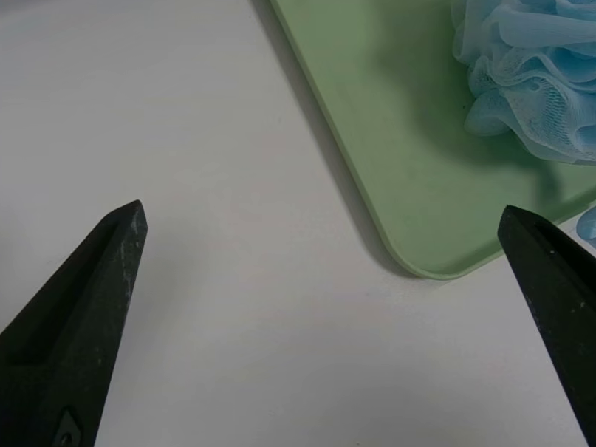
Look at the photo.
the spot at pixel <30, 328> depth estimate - 0.077 m
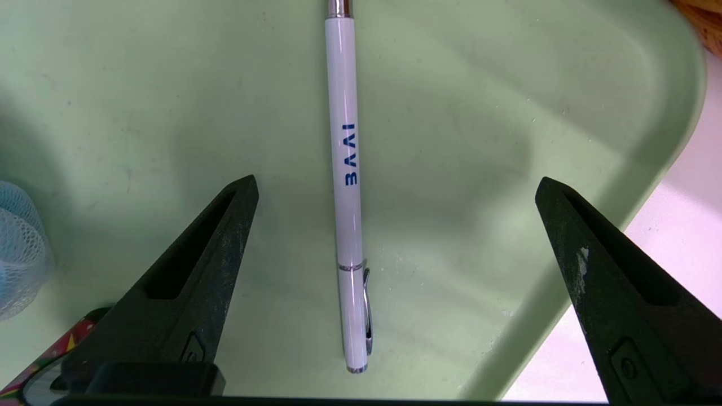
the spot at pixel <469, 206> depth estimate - 0.140 m
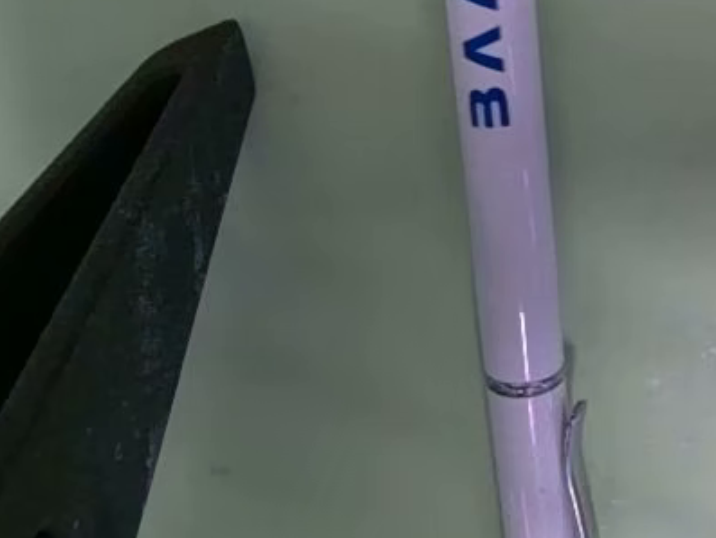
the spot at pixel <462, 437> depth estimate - 0.146 m
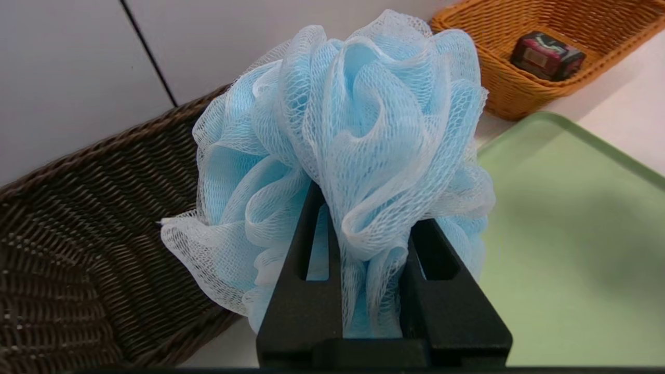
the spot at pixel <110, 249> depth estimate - 0.333 m
